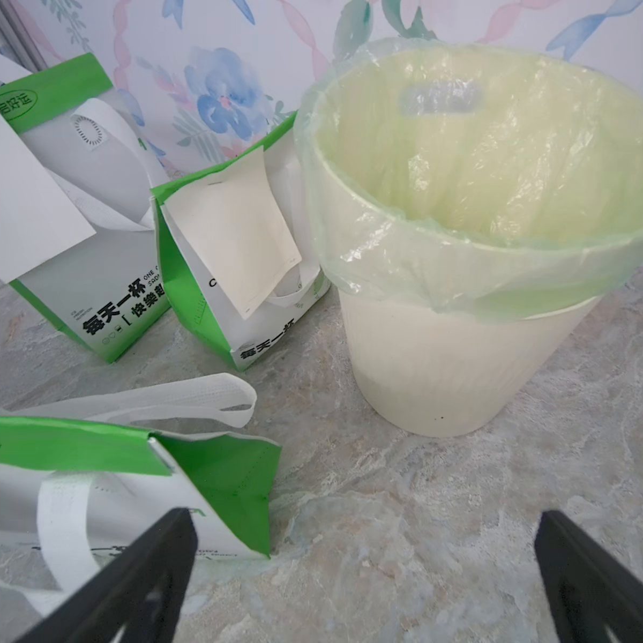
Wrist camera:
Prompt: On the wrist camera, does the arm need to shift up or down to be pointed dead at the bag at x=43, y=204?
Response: up

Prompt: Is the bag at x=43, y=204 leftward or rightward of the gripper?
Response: left

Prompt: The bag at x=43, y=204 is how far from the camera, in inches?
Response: 13.9

